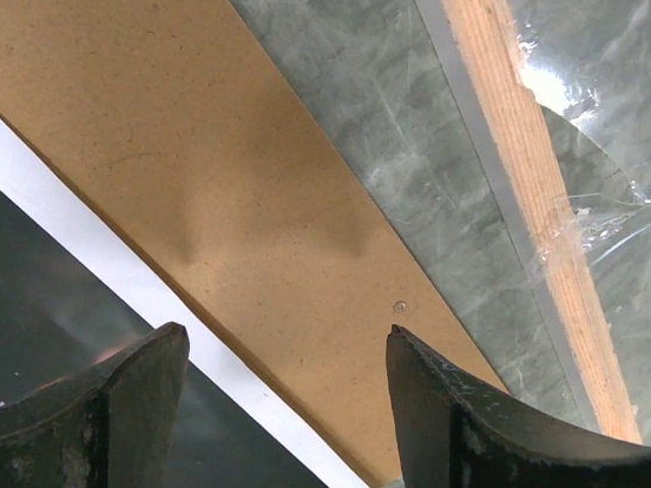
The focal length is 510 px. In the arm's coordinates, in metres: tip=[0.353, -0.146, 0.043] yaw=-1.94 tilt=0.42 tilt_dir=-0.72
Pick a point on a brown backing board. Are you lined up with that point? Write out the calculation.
Brown backing board: pixel (127, 76)
Spot straight below the gripper: (274, 280)
Error right in the picture ≈ -0.038 m
Error up in the picture ≈ 0.069 m
Picture right, in the arm's axes = (cos(yaw), sin(yaw)) = (cos(-1.94), sin(-1.94)) = (-0.361, -0.933)
Picture up, in the arm's axes = (-sin(yaw), cos(yaw)) = (0.933, -0.361)
Move = error right × picture right + error up × picture up = -0.038 × (-0.361, -0.933) + 0.069 × (0.933, -0.361) = (0.078, 0.011) m
New position = tip + move = (0.353, -0.146) + (0.078, 0.011) = (0.431, -0.135) m
Distance to move = √(0.078² + 0.011²) = 0.079 m
Lined up (within 0.02 m)? 0.079 ≥ 0.02, so no
